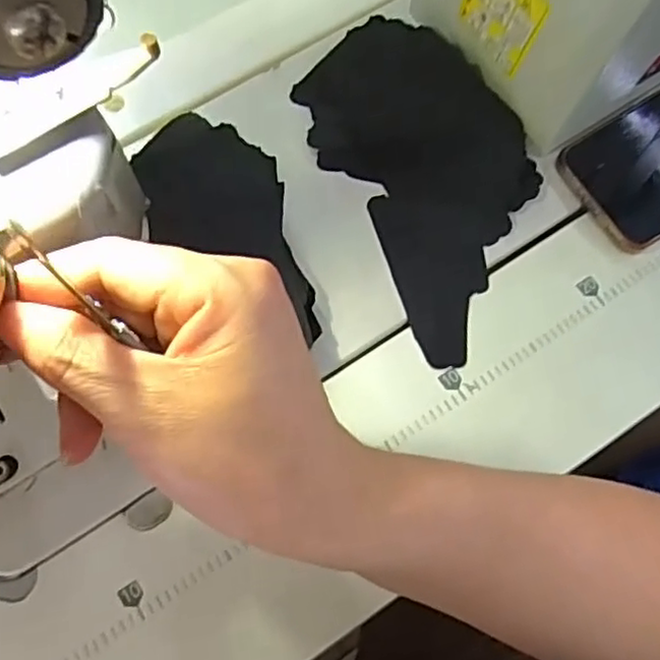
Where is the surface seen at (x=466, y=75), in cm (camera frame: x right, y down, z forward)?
(8.1, -15.2, 40.7)

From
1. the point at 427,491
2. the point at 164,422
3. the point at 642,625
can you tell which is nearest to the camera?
the point at 164,422

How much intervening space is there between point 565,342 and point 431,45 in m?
0.20

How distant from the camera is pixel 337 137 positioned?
409mm

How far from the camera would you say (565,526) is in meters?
0.25

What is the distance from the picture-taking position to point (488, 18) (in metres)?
0.37

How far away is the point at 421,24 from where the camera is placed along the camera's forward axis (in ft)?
1.36

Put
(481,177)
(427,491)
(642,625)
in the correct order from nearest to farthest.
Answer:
1. (427,491)
2. (642,625)
3. (481,177)

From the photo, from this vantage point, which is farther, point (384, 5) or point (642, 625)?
point (384, 5)

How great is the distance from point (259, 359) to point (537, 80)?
27.6cm

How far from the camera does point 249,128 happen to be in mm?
406

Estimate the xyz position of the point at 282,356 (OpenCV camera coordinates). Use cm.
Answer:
(-1.4, 0.8, 19.6)

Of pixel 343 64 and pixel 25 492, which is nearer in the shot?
pixel 25 492

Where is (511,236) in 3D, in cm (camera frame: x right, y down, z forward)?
(10.7, -5.5, 40.4)

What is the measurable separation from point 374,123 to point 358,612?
272mm

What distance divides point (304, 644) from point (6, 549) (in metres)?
0.16

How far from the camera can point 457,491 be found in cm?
22.3

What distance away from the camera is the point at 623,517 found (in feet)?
0.85

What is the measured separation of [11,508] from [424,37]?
35.4 centimetres

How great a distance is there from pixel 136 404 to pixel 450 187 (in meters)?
0.27

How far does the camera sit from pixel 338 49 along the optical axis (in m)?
0.42

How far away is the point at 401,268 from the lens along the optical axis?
398mm

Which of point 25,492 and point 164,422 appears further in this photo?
point 25,492
